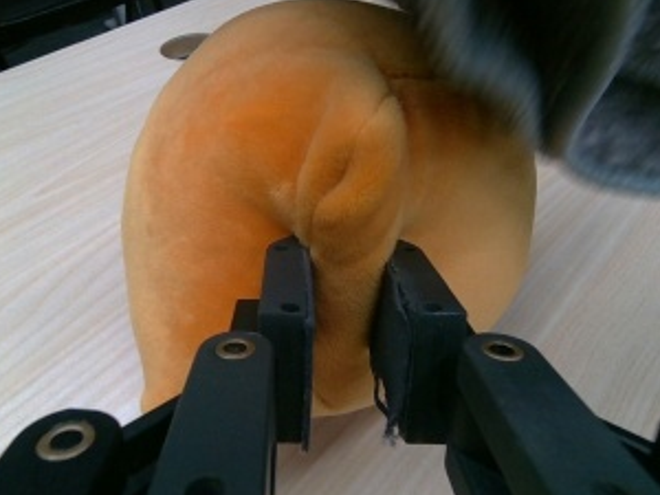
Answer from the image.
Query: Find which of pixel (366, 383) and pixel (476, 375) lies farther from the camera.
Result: Pixel (366, 383).
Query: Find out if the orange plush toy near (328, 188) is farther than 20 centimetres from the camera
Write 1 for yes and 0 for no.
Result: 0
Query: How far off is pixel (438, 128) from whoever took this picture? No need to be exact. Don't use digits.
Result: Eleven centimetres.
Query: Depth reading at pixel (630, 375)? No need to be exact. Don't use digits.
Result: Eighteen centimetres.
